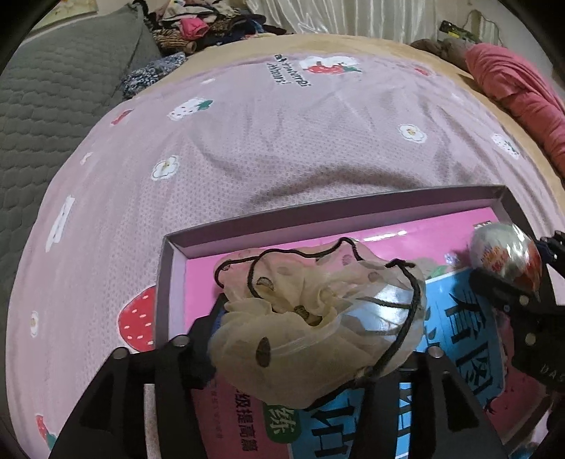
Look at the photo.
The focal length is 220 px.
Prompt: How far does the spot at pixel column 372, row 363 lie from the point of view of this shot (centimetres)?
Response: 6.0 cm

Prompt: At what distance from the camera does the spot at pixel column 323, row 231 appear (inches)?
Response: 5.6 in

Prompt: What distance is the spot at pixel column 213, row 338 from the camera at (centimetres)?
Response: 7.7 cm

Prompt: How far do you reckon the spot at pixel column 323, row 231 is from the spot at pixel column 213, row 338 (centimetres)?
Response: 9.6 cm

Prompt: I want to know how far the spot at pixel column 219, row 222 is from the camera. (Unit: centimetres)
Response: 12.9 cm

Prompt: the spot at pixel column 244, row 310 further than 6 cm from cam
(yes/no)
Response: Yes

